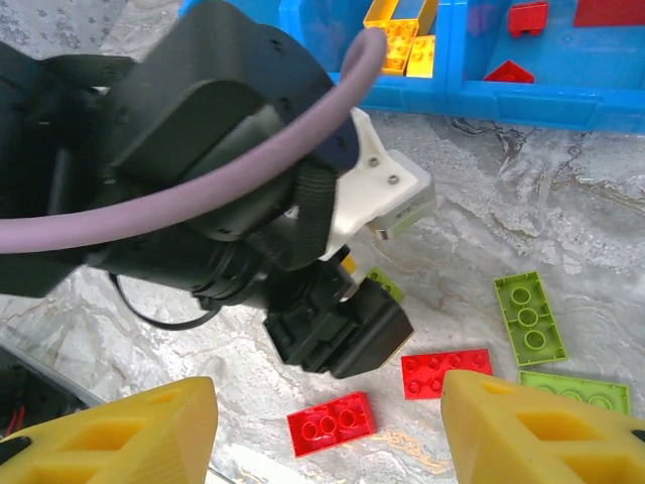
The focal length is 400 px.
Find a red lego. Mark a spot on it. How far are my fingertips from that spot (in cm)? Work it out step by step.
Where the fingertips would meet: pixel (328, 391), depth ≈ 9.3 cm
Red lego: pixel (341, 420), depth ≈ 29.6 cm
Ahead = object depth - fingertip depth = 29.6 - 9.3 = 20.3 cm
Right of the fingertips ≈ 1.2 cm
Down from the fingertips ≈ 9.9 cm
Total distance = √(ahead² + right² + down²) = √(20.3² + 1.2² + 9.9²) = 22.6 cm
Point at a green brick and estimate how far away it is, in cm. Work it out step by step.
Pixel: (529, 320)
Edges: (516, 275), (543, 362)
Size in the image = √((543 - 516)² + (362 - 275)²) = 91 px
True size ≈ 6.3 cm
Depth = focal length × true size / size in the image = 400 × 6.3 / 91 = 27.7 cm
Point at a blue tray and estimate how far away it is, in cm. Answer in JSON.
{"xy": [588, 71], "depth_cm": 34.8}
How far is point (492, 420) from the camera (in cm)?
6.7
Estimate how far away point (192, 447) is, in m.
0.079
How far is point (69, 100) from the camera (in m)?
0.148
